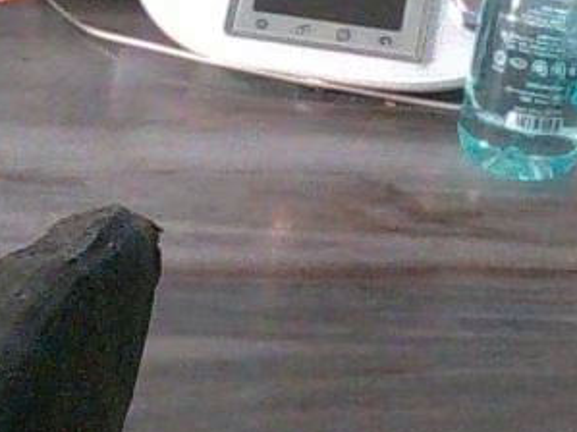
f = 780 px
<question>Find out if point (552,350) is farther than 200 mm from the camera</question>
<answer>Yep.</answer>
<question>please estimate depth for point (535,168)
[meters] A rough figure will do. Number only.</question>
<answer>0.40</answer>
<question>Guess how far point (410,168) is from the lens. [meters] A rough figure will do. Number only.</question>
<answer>0.41</answer>
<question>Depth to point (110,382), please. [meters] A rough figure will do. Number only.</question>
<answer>0.09</answer>
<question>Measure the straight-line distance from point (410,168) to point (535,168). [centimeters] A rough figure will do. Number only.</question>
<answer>7</answer>
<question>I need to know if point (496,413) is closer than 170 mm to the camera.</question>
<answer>Nope.</answer>
